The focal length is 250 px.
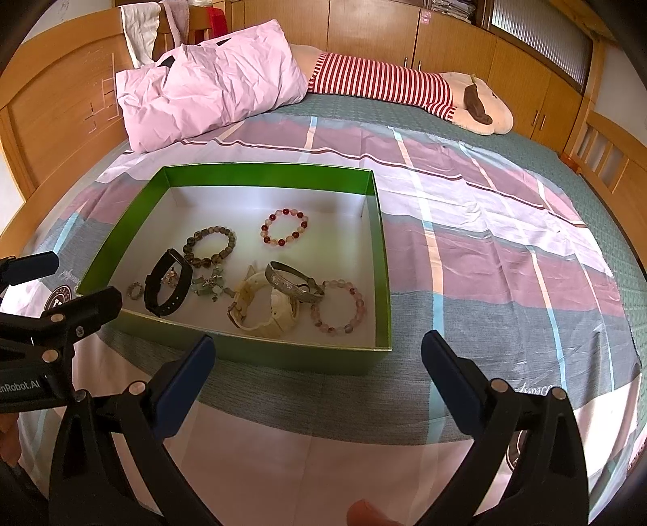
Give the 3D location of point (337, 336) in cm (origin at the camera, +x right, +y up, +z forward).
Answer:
(1.7, -6.6, 21.8)

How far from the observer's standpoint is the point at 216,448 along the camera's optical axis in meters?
0.149

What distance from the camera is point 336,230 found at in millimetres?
304

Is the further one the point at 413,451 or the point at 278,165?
the point at 278,165

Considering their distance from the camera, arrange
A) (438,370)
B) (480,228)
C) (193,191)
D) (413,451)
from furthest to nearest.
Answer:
(480,228) → (193,191) → (413,451) → (438,370)

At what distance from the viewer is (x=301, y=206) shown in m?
0.312

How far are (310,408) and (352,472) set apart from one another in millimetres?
67

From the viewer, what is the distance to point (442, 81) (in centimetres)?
66.7

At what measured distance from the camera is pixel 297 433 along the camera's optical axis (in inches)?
6.50

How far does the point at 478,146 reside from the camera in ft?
1.881

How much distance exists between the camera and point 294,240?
291 millimetres

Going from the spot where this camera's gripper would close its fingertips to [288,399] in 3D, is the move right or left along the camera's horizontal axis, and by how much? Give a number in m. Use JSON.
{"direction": "left", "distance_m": 0.027}

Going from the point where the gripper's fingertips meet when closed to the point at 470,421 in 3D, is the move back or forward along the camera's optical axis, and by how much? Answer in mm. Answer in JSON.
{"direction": "back", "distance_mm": 69}

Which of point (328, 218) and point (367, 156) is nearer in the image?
point (328, 218)

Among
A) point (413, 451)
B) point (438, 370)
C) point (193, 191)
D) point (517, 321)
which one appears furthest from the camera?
point (193, 191)

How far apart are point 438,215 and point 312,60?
76.1 cm

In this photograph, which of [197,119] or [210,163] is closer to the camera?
[210,163]

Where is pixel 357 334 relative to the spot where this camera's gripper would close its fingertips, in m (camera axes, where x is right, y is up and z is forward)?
(0.034, -0.027, 0.090)

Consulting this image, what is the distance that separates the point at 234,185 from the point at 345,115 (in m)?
0.465

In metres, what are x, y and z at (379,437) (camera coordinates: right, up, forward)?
(0.049, -0.141, 0.163)

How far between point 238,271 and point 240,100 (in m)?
0.487

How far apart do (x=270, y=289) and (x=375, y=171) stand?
0.928ft

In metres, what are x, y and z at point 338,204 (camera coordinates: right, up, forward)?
(0.024, 0.074, 0.305)

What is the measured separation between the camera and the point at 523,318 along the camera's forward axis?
22.9cm

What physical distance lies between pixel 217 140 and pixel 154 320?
18.13 inches

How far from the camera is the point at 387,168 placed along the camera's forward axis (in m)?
0.415

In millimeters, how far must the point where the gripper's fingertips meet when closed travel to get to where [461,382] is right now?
77
